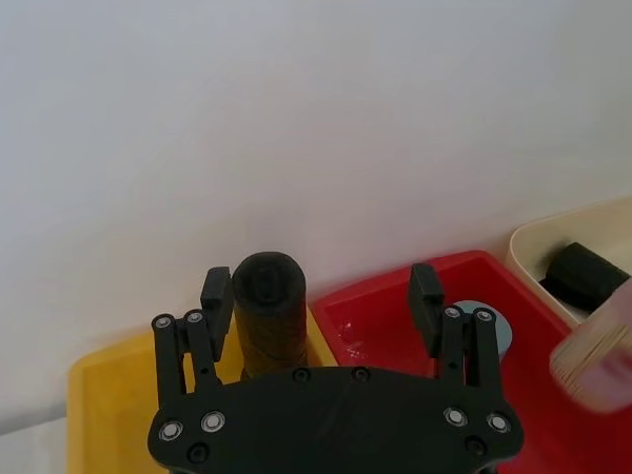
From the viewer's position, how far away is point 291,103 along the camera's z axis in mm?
248

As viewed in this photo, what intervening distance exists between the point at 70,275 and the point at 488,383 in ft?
0.866

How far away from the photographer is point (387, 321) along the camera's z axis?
391 millimetres

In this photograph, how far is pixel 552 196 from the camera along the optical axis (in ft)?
1.339

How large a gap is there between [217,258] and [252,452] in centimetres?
22.3

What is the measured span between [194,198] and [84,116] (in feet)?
0.262

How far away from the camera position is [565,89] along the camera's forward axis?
0.327 m

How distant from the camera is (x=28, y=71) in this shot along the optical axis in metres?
0.189

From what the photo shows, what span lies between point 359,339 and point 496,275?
13.8cm

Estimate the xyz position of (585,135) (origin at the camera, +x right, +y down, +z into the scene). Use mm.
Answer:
(240, -91, 371)

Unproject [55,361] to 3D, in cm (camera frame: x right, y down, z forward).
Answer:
(-20.2, 9.7, 31.3)

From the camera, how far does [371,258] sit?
36.0 cm

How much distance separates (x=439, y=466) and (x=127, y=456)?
0.303 metres

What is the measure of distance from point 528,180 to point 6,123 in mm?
389

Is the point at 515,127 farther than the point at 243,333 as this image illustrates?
Yes

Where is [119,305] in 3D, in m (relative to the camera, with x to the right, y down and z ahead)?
(-0.146, 0.051, 0.302)

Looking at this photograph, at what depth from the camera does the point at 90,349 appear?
31.8cm

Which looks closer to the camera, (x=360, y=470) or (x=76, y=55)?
(x=360, y=470)

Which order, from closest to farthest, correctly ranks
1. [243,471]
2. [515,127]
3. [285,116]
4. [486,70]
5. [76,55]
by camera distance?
1. [243,471]
2. [76,55]
3. [285,116]
4. [486,70]
5. [515,127]

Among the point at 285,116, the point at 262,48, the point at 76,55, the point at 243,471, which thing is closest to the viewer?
the point at 243,471

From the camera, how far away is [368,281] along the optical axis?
1.208 feet

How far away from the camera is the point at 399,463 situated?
90 millimetres

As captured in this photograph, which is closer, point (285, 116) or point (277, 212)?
point (285, 116)
